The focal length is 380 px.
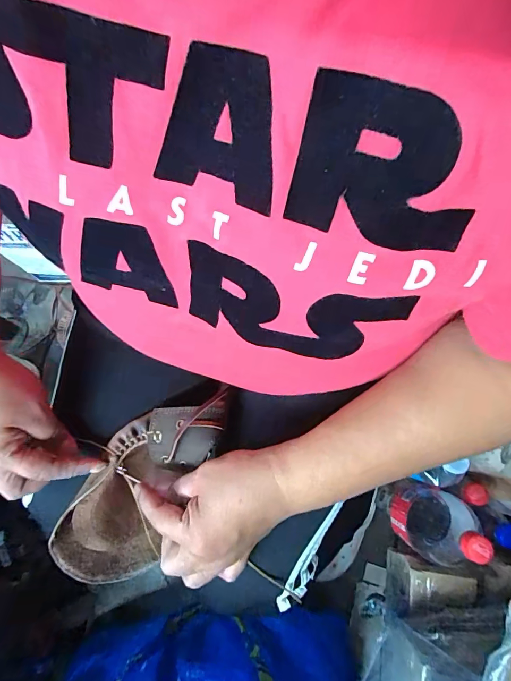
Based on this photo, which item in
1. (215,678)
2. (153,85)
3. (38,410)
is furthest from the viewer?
(215,678)

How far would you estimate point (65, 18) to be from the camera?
135 millimetres

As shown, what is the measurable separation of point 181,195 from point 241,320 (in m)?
0.07

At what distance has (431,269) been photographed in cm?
15.2

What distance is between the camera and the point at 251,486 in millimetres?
265

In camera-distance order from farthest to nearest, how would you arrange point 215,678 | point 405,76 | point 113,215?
1. point 215,678
2. point 113,215
3. point 405,76

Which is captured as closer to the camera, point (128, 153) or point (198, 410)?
point (128, 153)

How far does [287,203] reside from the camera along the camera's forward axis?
148mm

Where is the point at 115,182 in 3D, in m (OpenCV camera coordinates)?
(-0.062, -0.070, 0.166)

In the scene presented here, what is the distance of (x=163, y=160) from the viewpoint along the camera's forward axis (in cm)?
16.2

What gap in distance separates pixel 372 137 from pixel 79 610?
0.82 meters

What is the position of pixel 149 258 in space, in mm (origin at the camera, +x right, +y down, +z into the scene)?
(-54, -41, 190)

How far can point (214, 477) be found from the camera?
27.8 centimetres

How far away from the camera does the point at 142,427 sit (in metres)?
0.33

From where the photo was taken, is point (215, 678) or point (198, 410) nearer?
point (198, 410)

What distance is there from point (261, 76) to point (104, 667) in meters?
0.69

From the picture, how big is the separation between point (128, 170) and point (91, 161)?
0.052ft

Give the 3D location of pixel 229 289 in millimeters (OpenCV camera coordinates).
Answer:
(-13, -25, 183)

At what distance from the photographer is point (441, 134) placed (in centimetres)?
12.1

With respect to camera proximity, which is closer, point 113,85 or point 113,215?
point 113,85

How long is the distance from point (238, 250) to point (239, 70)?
65mm

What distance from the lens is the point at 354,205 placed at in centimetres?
14.2
